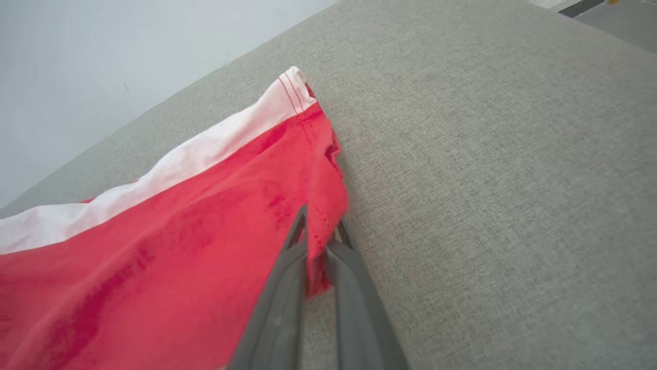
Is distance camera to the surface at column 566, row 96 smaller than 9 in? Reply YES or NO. YES
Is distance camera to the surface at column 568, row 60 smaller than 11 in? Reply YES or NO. YES
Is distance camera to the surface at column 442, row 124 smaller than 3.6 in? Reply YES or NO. NO
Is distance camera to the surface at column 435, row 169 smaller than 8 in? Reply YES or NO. YES
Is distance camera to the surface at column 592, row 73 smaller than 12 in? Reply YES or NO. YES
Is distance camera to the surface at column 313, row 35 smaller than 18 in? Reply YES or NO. YES
